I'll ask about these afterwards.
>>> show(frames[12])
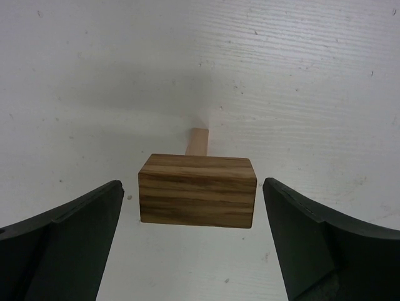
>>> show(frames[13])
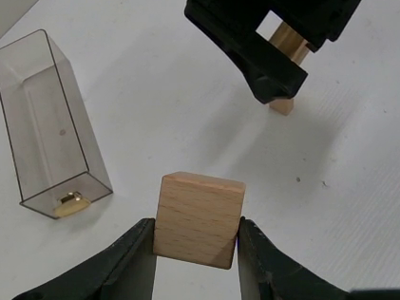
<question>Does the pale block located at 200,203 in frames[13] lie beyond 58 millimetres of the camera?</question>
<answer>yes</answer>
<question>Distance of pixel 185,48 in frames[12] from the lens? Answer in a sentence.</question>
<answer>It's 199 millimetres away.</answer>
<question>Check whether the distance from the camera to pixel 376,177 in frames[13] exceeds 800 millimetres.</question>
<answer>no</answer>
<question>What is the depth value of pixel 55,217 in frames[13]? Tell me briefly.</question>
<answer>Around 434 millimetres.</answer>
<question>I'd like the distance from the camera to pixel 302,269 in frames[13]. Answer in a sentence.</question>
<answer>Pixel 302,269 in frames[13] sits about 89 millimetres away.</answer>
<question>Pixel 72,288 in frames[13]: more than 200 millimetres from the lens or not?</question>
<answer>no</answer>
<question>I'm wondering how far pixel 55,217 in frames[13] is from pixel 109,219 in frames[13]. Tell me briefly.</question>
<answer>Around 66 millimetres.</answer>
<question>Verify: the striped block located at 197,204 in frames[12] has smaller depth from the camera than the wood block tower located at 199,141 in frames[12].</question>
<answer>yes</answer>
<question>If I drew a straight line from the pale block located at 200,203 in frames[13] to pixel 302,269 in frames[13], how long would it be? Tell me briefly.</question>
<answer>Straight line: 49 millimetres.</answer>
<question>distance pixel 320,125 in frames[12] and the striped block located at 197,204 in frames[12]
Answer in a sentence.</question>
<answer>The distance is about 146 millimetres.</answer>
